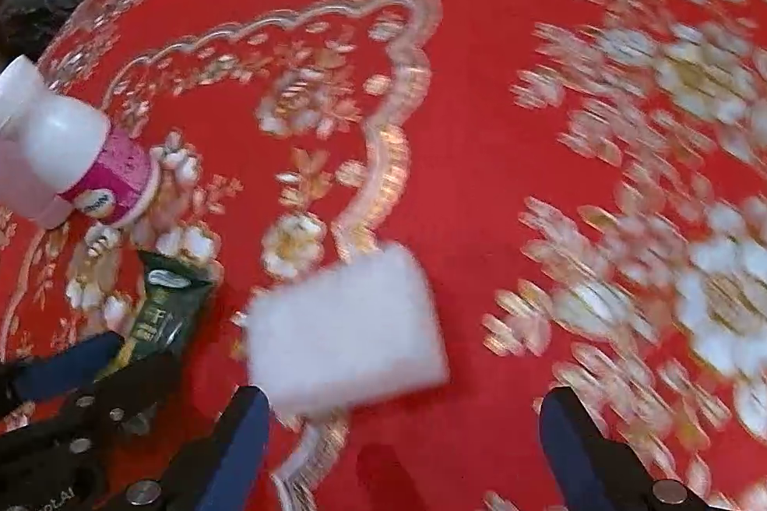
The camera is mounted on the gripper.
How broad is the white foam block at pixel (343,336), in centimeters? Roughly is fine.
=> 4 centimeters
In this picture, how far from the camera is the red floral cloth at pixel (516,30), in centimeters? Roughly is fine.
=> 21 centimeters
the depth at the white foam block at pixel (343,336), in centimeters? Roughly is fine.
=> 14 centimeters
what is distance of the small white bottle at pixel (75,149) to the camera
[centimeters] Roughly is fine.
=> 19 centimeters
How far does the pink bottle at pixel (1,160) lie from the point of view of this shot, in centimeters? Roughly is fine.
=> 21 centimeters
